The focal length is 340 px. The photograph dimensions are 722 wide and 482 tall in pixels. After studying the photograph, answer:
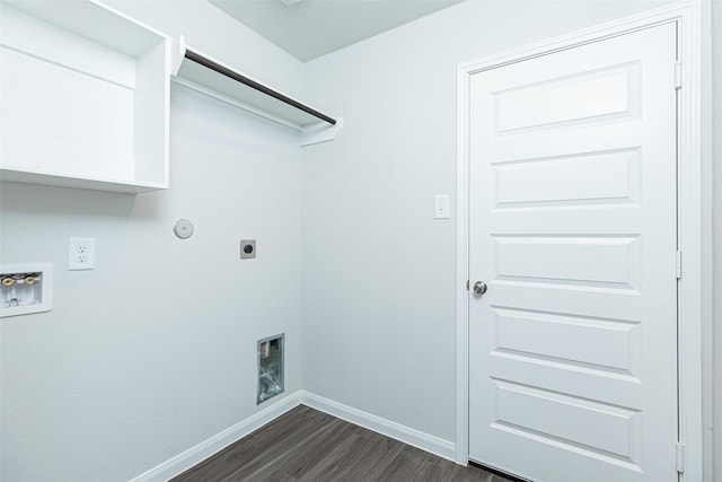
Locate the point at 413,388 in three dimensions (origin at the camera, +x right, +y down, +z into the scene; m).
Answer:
(0.30, 0.83, 1.94)

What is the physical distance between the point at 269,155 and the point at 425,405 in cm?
173

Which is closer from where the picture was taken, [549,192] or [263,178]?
[549,192]

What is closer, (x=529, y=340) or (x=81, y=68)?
(x=81, y=68)

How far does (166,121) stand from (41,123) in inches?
15.7

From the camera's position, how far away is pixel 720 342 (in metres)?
1.28

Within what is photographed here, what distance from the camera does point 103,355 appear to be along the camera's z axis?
1.44m

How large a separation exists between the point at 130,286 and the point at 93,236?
259 mm

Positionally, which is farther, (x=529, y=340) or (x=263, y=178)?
(x=263, y=178)

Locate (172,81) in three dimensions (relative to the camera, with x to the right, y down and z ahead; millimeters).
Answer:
(-888, -748, 1617)

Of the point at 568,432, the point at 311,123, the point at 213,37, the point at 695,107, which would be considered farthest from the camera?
the point at 311,123

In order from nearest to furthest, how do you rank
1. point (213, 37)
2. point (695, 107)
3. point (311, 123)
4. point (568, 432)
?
point (695, 107)
point (568, 432)
point (213, 37)
point (311, 123)

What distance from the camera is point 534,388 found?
63.4 inches

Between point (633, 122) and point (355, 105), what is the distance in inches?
55.4

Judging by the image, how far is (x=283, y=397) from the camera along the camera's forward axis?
2262 mm

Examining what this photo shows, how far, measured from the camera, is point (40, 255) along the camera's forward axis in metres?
1.27

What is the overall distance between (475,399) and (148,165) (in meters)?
1.85

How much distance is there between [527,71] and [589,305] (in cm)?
109

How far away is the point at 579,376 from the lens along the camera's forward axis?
1.50 meters

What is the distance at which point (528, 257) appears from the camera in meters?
1.61

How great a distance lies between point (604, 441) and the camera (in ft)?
4.78

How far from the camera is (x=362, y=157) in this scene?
2.11m

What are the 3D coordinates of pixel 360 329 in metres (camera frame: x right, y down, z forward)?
(0.00, 0.55, 2.13)
